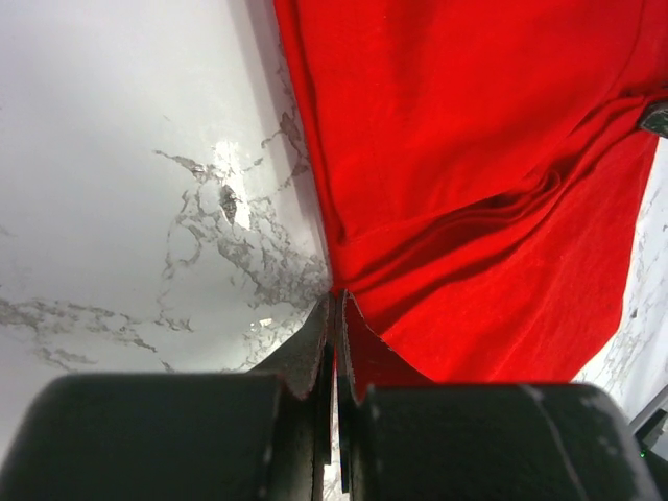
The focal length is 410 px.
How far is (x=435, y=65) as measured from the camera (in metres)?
0.139

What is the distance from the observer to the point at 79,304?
0.356 ft

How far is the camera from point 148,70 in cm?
9.9

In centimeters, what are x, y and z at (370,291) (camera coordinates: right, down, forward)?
(1.2, 1.5, 15.7)

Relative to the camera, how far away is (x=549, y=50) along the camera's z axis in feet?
0.555

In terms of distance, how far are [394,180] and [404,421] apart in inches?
4.78

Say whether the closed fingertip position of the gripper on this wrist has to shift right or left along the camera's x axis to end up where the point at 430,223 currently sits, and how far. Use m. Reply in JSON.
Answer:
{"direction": "right", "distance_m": 0.038}

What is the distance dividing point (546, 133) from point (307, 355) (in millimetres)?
145

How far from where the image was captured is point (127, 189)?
10.6 cm

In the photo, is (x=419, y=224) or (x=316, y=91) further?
(x=419, y=224)

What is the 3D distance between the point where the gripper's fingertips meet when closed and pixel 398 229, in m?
0.037

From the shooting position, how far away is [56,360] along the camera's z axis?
0.362ft

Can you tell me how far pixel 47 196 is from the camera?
9.6cm

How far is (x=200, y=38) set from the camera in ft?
0.337

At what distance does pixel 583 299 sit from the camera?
10.94 inches

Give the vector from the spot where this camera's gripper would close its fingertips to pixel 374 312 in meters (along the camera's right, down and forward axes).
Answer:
(0.015, 0.006, 0.015)

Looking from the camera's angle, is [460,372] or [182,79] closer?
[182,79]

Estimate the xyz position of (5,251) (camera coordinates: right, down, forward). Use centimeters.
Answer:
(-7.9, 0.0, 9.6)

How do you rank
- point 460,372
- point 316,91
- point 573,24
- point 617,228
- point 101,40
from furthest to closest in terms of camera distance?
point 617,228, point 460,372, point 573,24, point 316,91, point 101,40

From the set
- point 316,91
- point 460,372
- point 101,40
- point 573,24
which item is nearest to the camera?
point 101,40

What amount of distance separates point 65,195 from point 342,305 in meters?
0.081

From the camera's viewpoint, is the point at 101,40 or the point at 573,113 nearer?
the point at 101,40

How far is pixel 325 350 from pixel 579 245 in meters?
0.214

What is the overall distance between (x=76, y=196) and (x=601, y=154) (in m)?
0.236

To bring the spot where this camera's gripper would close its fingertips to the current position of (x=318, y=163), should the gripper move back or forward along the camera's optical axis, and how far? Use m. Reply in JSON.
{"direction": "back", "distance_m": 0.019}

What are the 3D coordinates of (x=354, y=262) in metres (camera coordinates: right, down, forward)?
(0.005, 0.004, 0.152)

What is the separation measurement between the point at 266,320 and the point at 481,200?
10.4 cm
